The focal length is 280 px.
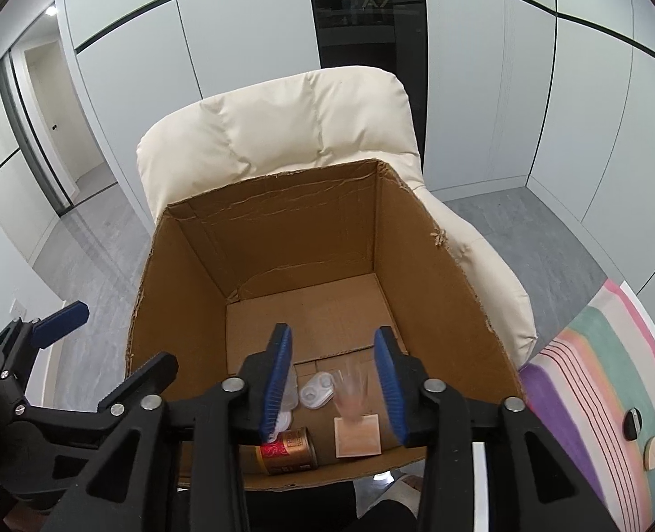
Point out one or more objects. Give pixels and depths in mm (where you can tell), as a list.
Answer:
- small clear cup [352, 394]
- striped multicoloured cloth [599, 383]
- tan square block [358, 437]: 263 mm
- open cardboard box [186, 266]: 318 mm
- cream padded chair [284, 122]: 431 mm

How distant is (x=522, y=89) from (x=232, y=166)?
4.034ft

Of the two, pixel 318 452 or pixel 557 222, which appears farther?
pixel 557 222

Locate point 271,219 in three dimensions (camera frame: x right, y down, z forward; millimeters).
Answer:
(-73, -60, 350)

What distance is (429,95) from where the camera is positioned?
802 mm

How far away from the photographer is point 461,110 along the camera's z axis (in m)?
0.860

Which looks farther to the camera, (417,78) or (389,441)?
(417,78)

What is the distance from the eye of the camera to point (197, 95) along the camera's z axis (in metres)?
0.645

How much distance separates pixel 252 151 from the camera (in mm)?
441

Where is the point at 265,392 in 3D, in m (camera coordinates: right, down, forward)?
(-0.019, 0.039, 0.077)

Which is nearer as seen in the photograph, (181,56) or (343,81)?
(343,81)

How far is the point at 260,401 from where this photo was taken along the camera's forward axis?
0.073m

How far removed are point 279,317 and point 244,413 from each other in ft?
1.190

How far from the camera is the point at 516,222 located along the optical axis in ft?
3.507

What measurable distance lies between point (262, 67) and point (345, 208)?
0.615 metres

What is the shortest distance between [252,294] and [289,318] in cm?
7.8

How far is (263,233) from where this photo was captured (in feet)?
1.197

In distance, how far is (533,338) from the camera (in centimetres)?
26.6
